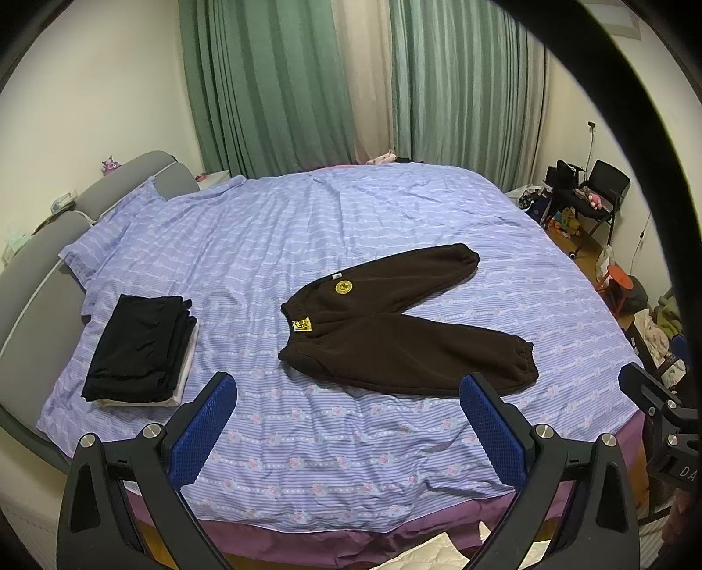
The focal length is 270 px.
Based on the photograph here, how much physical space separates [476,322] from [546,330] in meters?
0.20

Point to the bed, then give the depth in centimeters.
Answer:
(307, 228), 92.0 centimeters

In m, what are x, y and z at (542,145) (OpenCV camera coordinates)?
(2.000, -1.551, 1.887)

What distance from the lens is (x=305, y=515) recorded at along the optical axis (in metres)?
0.34

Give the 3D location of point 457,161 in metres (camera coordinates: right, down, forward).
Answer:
(1.019, -1.257, 2.115)

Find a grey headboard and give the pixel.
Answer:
(40,246)

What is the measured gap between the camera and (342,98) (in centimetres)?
176.7

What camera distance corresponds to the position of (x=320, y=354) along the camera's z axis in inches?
20.02

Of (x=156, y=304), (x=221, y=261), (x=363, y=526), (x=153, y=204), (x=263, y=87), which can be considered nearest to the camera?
(x=363, y=526)

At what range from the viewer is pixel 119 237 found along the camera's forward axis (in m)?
0.84

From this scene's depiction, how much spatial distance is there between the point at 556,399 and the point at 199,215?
4.534ft

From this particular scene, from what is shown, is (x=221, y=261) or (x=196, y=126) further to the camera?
(x=196, y=126)

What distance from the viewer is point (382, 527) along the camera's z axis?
32.1cm

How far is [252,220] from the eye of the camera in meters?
1.04

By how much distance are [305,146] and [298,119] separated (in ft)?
0.84

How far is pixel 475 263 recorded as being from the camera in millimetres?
708

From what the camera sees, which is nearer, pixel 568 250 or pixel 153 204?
pixel 153 204

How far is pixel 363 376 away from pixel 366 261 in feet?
1.23

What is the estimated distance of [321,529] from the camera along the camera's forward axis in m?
0.33
